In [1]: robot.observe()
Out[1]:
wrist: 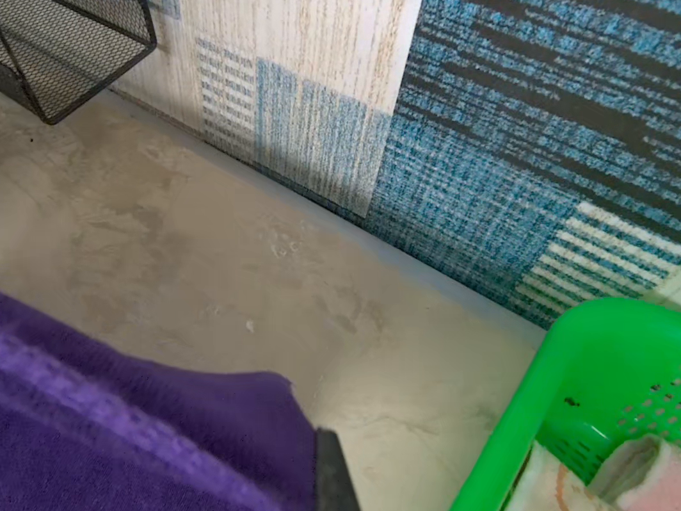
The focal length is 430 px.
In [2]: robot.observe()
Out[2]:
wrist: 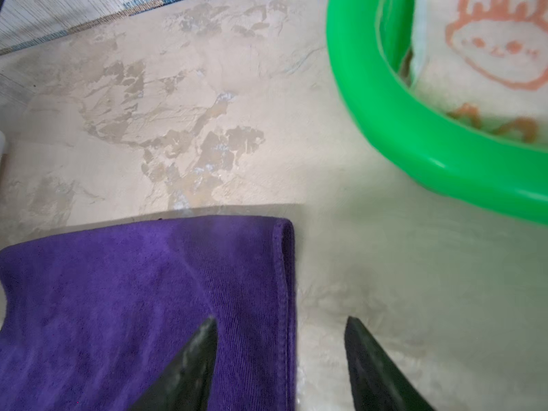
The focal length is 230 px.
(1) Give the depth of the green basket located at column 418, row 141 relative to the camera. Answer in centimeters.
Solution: ~5.8 centimetres
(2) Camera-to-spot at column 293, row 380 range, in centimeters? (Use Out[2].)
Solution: ~13.9 centimetres
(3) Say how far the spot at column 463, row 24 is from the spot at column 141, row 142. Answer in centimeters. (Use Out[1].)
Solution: ~32.4 centimetres
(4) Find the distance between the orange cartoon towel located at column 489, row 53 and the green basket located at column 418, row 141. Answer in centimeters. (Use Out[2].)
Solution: ~9.7 centimetres
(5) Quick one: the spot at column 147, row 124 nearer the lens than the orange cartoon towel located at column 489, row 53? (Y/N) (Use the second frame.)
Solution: N
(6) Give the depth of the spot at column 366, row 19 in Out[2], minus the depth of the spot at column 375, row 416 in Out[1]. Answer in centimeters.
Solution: -23.3 centimetres
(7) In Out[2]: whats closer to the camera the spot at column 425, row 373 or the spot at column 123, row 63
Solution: the spot at column 425, row 373
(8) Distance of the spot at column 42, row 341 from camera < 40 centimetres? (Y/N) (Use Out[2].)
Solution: Y
